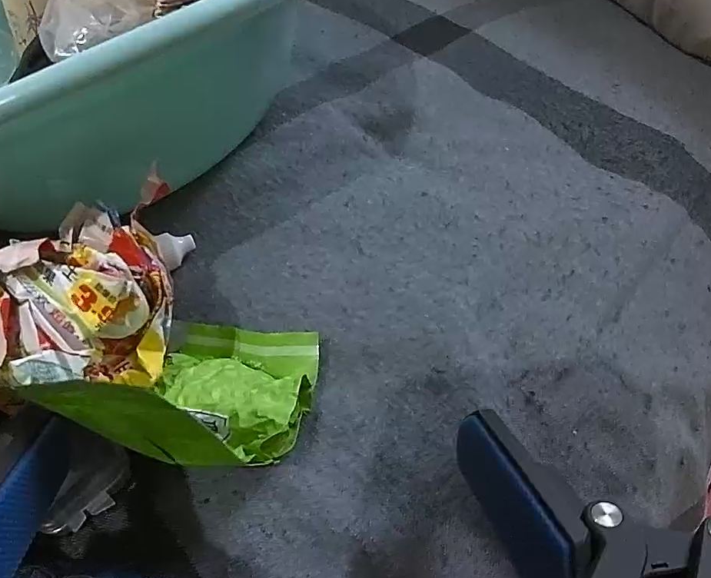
what depth is the spot at pixel (345, 330) at
Tell me briefly.
Answer: The depth of the spot at pixel (345, 330) is 15.7 cm.
Give me the depth of the spot at pixel (216, 396). Tell me briefly.
Answer: The spot at pixel (216, 396) sits 12.7 cm from the camera.
From the spot at pixel (216, 396), how far is the spot at pixel (549, 297)? Use a full sentence.
Answer: Taking depth into account, the spot at pixel (216, 396) and the spot at pixel (549, 297) are 12.8 cm apart.
Tell me the distance from the viewpoint to the spot at pixel (549, 297). Use a full sentence.
Answer: The distance between the lens and the spot at pixel (549, 297) is 17.5 cm.
